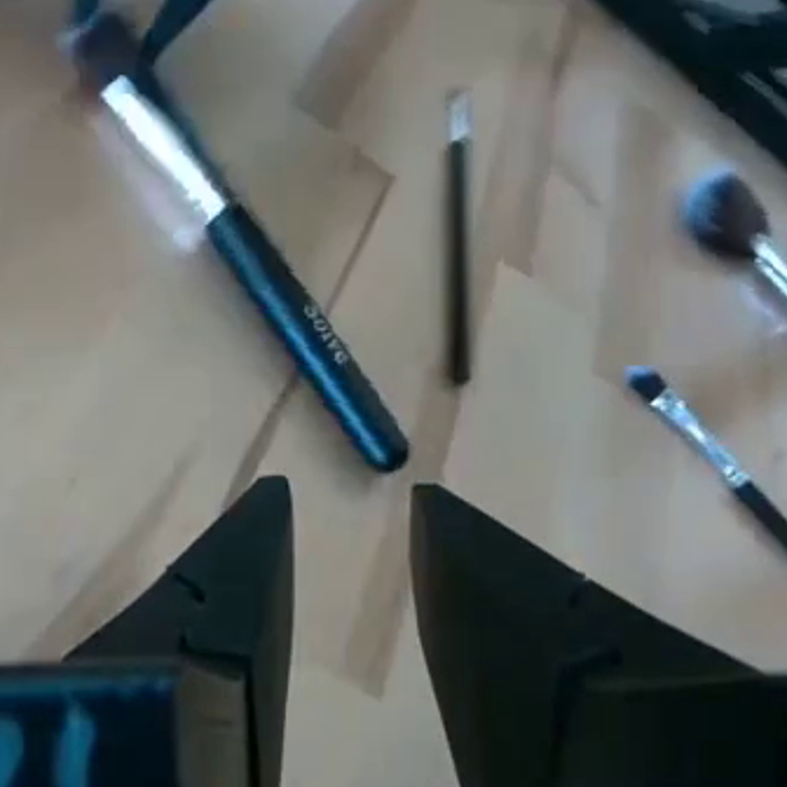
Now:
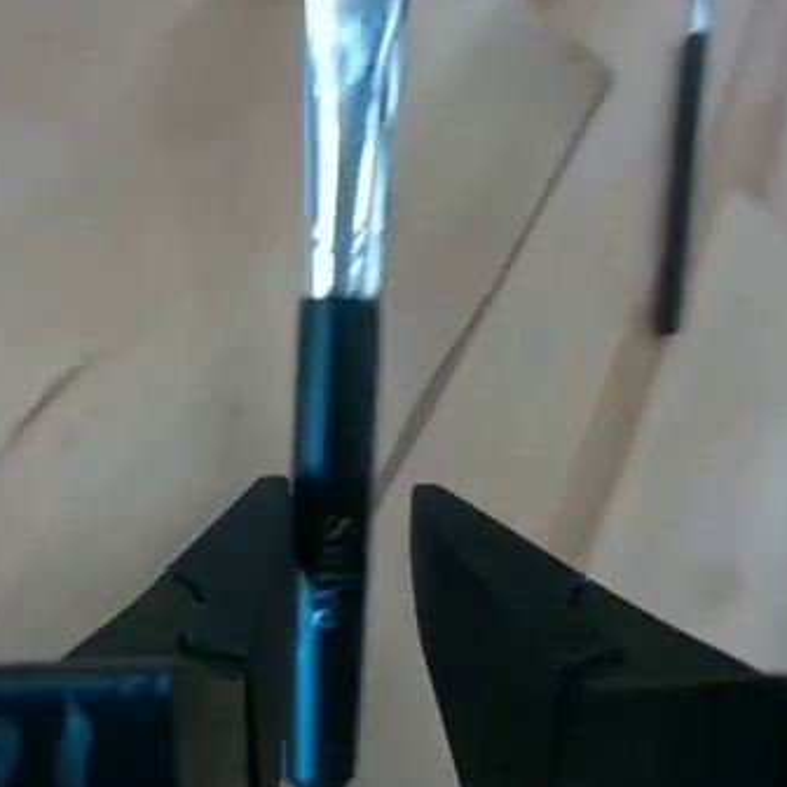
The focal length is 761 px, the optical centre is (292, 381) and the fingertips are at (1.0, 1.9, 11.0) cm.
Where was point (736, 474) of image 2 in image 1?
[534, 500]
